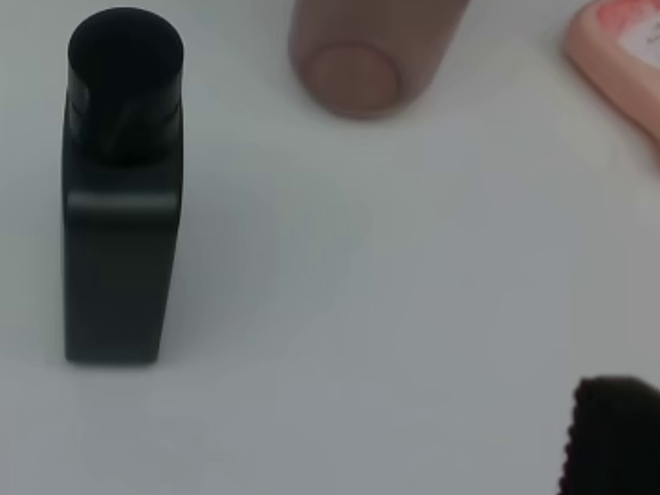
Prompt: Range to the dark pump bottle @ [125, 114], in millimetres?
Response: 279 mm.

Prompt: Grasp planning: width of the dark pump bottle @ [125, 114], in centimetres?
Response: 3.2 cm.

